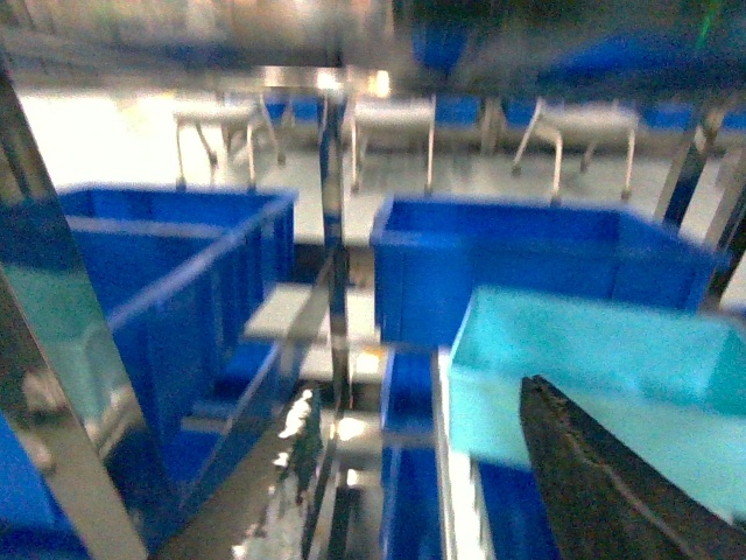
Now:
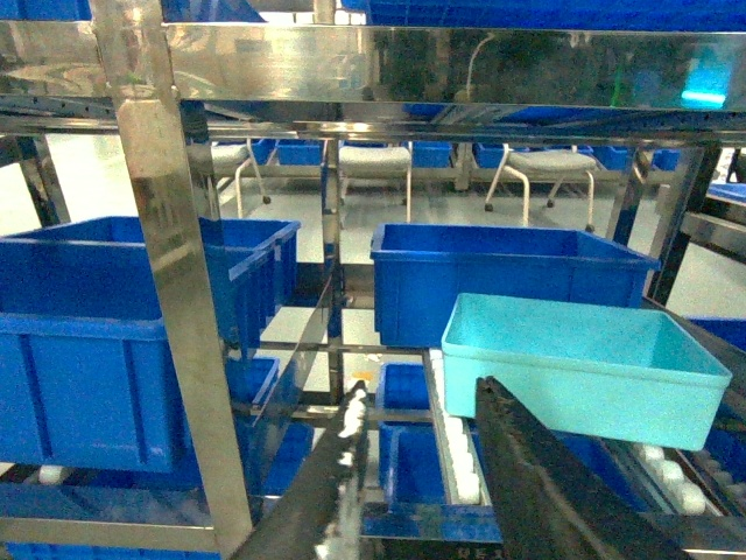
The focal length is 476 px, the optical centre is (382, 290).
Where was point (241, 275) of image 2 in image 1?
[201, 271]
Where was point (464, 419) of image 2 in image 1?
[472, 459]
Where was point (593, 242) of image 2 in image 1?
[641, 227]
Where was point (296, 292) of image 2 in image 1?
[298, 268]
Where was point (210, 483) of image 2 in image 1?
out of view
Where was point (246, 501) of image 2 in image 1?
out of view
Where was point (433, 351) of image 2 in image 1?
[441, 356]
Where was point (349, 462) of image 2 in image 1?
on the gripper
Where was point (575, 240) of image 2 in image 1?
[617, 219]
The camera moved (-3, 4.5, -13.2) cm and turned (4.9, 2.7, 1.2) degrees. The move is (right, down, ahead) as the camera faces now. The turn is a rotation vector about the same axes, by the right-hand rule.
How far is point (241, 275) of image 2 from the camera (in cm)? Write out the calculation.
Same point in image 1: (201, 271)
Lens distortion: small
With the camera's turn undone = (201, 271) rotated by (-4.9, -2.7, -1.2) degrees = (175, 316)
Parallax in x = 175 − 241 = -66 px
Pixels from centre = 175 − 382 = -207 px
Depth = (focal length × move right − pixels from centre × move ahead) ÷ parallax = (476 × (-3) − (-207) × (-13.2)) ÷ (-66) = (-1428 − 2732.4) ÷ (-66) = -4160.4 ÷ (-66) = 63.0 cm
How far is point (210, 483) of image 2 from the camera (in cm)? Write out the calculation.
Same point in image 1: out of view, so can't triangulate
Depth ≈ 39.9 cm
